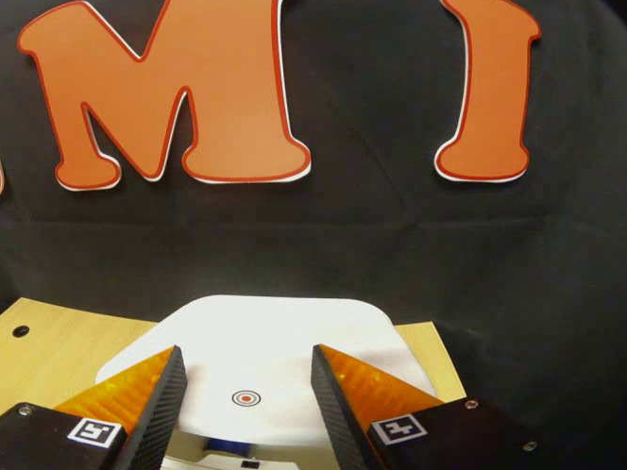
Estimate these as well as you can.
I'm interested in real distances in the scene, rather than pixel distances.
Input: Say how far the spot at pixel (x=432, y=256) is from the spot at pixel (x=1, y=217).
Output: Just about 30.7 inches.
Input: For this image, determine the depth of the spot at pixel (x=183, y=171).
Output: The camera is 12.5 inches from the spot at pixel (x=183, y=171).
Input: How far into the scene is the spot at pixel (x=356, y=5), counting from the camera?
Output: Estimated at 8.5 inches.
